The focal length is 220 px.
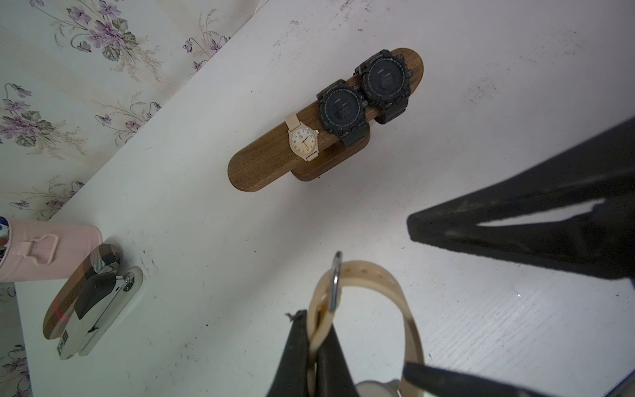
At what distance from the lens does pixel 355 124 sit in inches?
9.37

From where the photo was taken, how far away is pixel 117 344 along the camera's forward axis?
356 millimetres

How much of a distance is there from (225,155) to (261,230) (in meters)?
0.146

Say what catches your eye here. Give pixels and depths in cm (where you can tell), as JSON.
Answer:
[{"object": "metal buckle", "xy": [334, 282]}, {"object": "white table", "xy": [206, 223], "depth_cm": 36.6}, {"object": "beige watch", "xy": [371, 271]}, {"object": "matching cream watch", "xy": [304, 140], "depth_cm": 25.1}]

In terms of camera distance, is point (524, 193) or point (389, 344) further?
point (389, 344)

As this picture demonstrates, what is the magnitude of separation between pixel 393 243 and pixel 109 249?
0.460 m

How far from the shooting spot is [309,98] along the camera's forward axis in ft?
1.216

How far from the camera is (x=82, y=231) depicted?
39.7 cm

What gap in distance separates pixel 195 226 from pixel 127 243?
0.481ft

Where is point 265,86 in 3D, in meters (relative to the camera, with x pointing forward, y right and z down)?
(0.403, -0.087, -0.185)

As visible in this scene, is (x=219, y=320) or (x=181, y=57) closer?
(x=219, y=320)

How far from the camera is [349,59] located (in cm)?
36.9

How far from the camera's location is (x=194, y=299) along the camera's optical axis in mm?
339

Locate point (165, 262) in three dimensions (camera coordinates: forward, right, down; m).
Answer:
(0.369, -0.245, 0.104)

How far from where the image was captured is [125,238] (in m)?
0.405

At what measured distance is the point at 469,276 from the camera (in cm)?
25.4

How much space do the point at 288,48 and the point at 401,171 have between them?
299mm

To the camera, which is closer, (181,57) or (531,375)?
(531,375)
